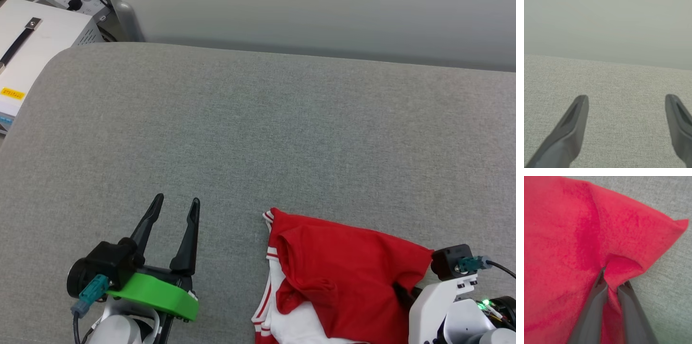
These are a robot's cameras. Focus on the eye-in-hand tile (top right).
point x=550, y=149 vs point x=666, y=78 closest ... point x=550, y=149
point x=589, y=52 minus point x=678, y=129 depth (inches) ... 23.9
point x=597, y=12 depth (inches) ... 24.1
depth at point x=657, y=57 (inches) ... 27.0
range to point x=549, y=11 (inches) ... 24.4
